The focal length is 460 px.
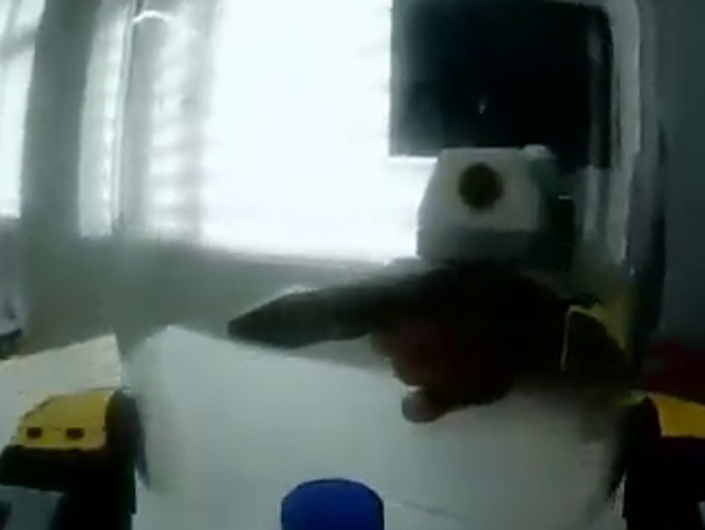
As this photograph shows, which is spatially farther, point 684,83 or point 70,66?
point 70,66

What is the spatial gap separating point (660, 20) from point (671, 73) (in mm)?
163

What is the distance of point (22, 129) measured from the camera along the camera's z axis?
2.055 metres

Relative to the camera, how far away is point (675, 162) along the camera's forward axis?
0.982m

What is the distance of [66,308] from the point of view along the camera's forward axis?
1950 mm

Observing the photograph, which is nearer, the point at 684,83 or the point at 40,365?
the point at 40,365

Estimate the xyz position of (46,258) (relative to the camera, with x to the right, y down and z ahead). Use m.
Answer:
(-1.561, 0.020, 1.986)

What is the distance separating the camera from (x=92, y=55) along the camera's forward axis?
1807 millimetres

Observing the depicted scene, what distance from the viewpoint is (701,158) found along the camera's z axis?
3.108ft

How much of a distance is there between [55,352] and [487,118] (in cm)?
106.7

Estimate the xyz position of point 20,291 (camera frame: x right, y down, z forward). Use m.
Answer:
(-1.628, 0.189, 1.840)

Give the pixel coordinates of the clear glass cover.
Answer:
(378, 88)

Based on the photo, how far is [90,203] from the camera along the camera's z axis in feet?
6.030

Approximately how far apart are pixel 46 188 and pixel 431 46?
2.070 m

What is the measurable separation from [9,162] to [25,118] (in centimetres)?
28.4

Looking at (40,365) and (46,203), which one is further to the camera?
(46,203)

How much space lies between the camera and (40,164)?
1.985 metres

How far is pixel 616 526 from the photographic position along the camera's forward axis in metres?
0.379
